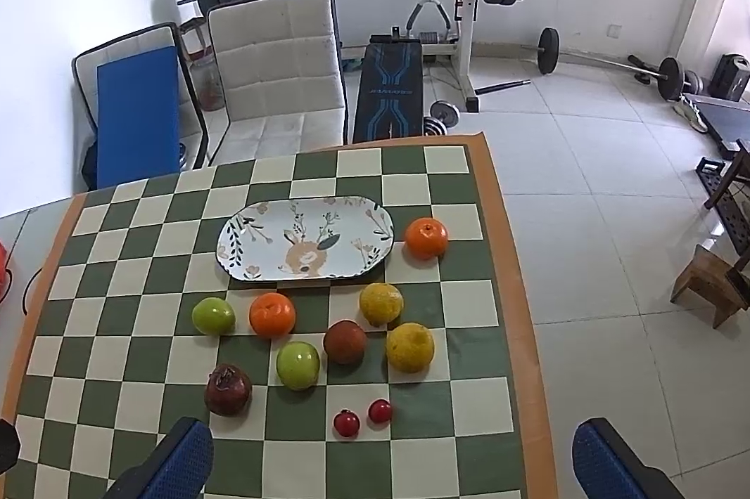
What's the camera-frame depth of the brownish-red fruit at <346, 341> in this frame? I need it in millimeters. From the lens, the brownish-red fruit at <346, 341> is about 527 millimeters away.
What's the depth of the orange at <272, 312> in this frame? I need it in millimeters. From the lens, the orange at <272, 312> is about 545 millimeters away.
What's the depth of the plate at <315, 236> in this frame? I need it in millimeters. From the lens, the plate at <315, 236> is about 655 millimeters away.
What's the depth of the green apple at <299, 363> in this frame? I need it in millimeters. From the lens, the green apple at <299, 363> is about 515 millimeters away.
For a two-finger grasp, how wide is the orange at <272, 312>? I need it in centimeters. Edge to edge, the orange at <272, 312> spans 6.3 centimeters.
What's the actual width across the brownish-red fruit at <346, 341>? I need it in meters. The brownish-red fruit at <346, 341> measures 0.053 meters across.
